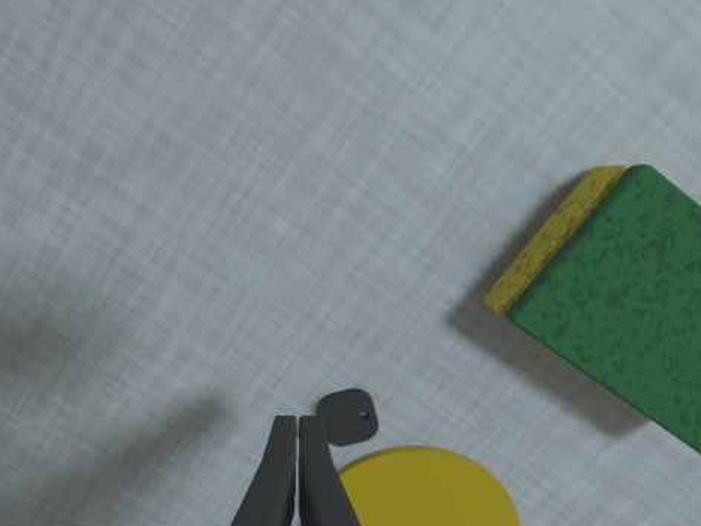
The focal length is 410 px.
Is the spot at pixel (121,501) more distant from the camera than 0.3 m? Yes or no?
no
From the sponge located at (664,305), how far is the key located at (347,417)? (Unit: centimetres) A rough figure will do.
Around 12 cm, point to point.
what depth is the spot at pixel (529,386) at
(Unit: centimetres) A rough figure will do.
Estimated at 18 cm.
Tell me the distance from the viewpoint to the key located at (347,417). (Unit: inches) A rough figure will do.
The depth is 7 in.
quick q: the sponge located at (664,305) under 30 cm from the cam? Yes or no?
yes
